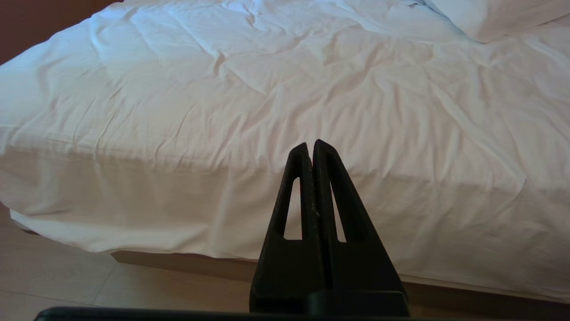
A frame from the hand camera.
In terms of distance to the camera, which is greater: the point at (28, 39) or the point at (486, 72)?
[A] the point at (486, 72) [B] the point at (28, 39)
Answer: [B]
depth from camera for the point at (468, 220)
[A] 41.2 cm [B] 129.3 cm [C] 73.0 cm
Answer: [A]
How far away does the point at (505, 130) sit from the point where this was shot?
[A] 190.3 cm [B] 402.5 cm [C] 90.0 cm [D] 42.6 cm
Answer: [D]
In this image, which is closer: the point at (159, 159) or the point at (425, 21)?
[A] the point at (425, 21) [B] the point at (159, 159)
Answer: [B]
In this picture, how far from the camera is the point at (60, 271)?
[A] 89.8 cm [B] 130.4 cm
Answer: [A]
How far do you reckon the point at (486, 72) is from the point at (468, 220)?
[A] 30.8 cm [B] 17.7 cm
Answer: [A]
